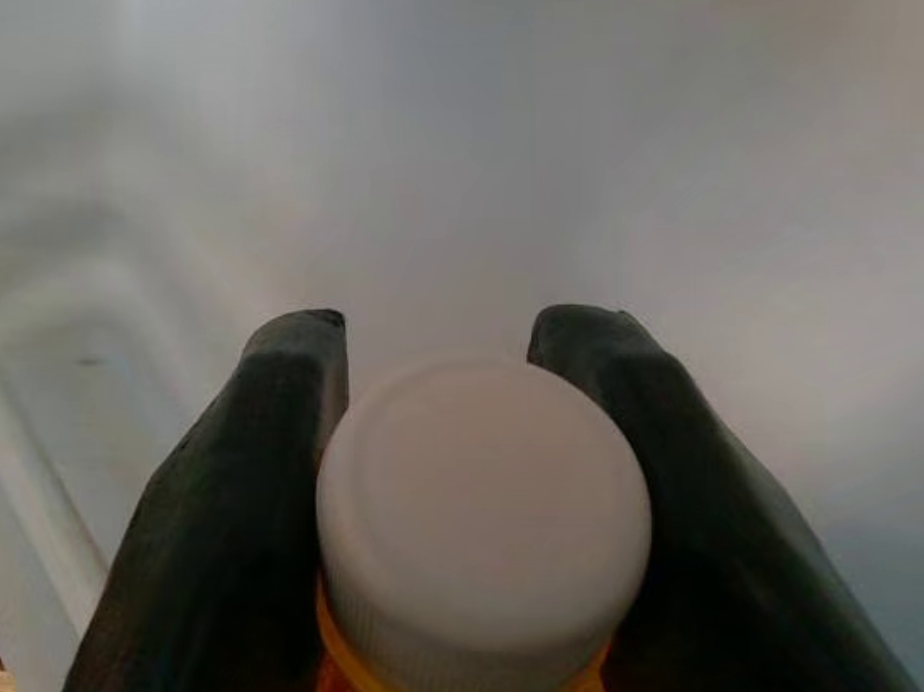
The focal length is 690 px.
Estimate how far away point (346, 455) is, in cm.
6.2
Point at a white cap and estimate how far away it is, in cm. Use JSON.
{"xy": [483, 501], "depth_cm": 5.9}
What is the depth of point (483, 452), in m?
0.06
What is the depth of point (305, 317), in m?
0.09
